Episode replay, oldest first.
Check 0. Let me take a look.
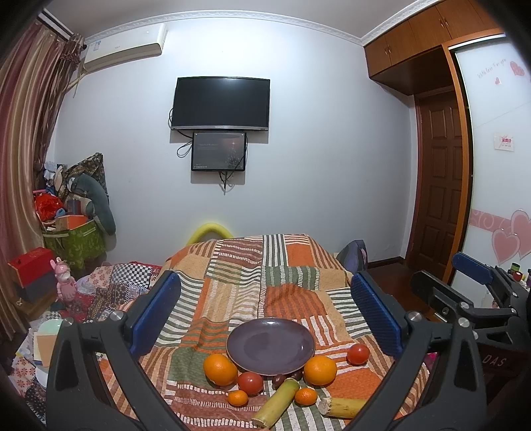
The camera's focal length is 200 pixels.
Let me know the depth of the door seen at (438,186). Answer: 1.51m
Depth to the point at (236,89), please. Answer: 1.31m
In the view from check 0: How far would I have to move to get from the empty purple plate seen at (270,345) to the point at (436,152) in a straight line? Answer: 2.24m
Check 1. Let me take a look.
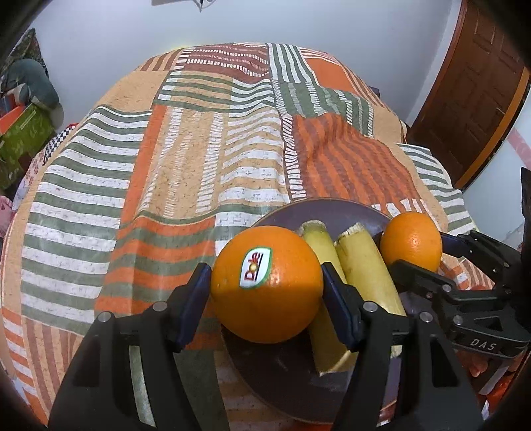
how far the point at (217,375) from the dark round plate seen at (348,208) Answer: 0.18m
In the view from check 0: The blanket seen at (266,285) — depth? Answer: 0.64m
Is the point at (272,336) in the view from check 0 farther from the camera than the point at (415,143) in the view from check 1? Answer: No
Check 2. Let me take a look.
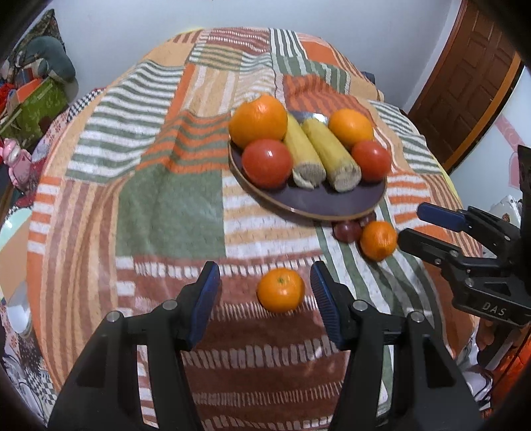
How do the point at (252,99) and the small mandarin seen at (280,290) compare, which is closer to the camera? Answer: The small mandarin seen at (280,290)
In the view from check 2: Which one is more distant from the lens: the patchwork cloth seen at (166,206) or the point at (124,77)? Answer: The point at (124,77)
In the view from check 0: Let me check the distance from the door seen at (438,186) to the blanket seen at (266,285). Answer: 2.01m
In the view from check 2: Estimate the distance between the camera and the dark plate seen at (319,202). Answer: 0.19m
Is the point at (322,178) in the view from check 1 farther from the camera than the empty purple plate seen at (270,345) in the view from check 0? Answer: No
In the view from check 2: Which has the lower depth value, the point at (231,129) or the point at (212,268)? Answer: The point at (212,268)
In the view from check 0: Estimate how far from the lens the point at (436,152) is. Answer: 1.48m
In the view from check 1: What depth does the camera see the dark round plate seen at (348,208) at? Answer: 0.18m
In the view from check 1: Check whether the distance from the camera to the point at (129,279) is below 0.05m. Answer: No
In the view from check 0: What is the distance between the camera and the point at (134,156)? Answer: 1.30m
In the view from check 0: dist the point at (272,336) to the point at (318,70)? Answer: 1.93m
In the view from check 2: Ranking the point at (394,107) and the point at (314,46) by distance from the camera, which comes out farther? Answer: The point at (314,46)
